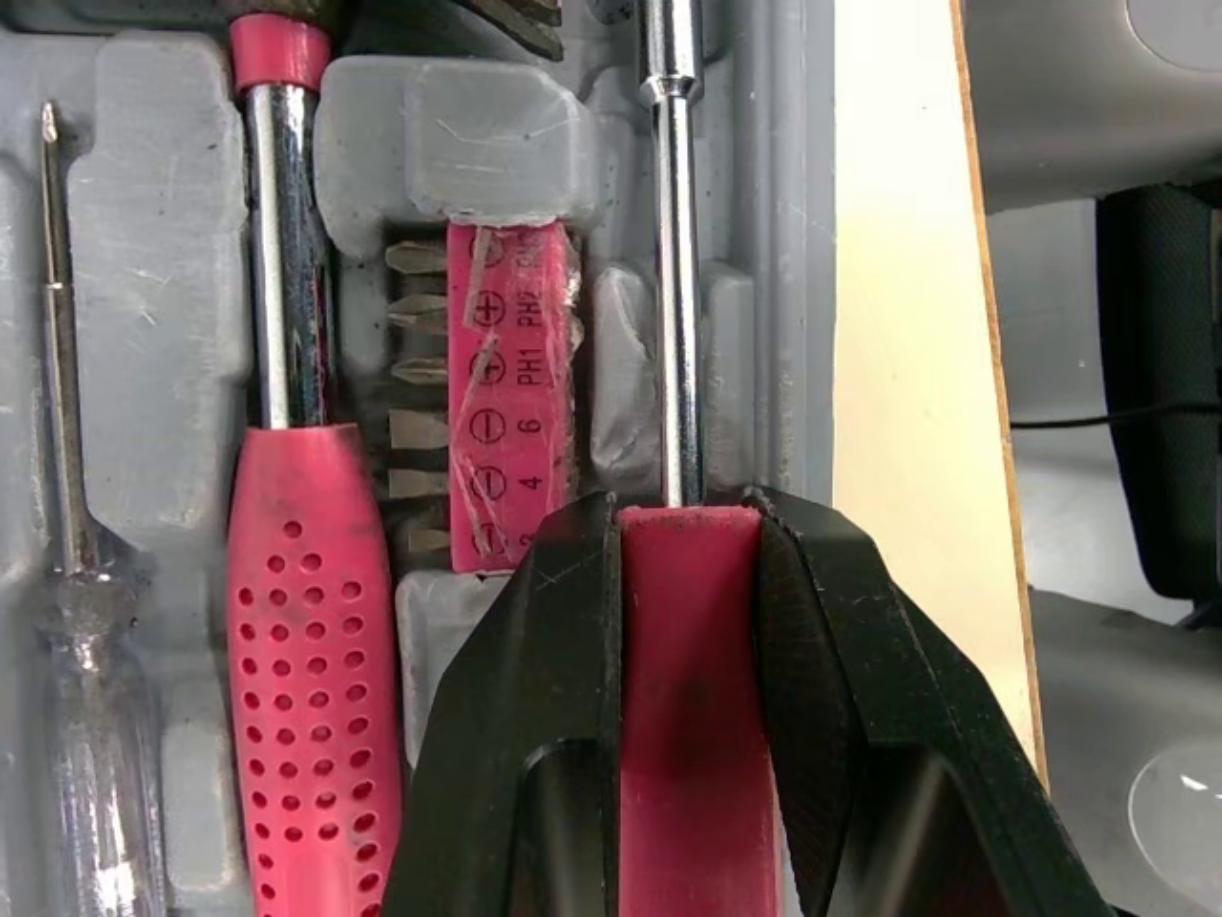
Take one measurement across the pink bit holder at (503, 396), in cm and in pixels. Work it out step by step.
Actual size ≈ 1.6 cm
Endpoints: (449, 396), (573, 396)
Size in pixels = 573 - 449 = 124 px
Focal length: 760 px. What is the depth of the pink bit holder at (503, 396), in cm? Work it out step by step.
Distance from the camera = focal length * actual size / size in pixels = 760 * 1.6 / 124 = 9.8 cm
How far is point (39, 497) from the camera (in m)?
0.096
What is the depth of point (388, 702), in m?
0.103
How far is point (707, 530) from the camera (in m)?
0.087
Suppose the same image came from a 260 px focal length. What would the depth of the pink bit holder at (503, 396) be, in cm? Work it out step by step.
Distance from the camera = focal length * actual size / size in pixels = 260 * 1.6 / 124 = 3.4 cm
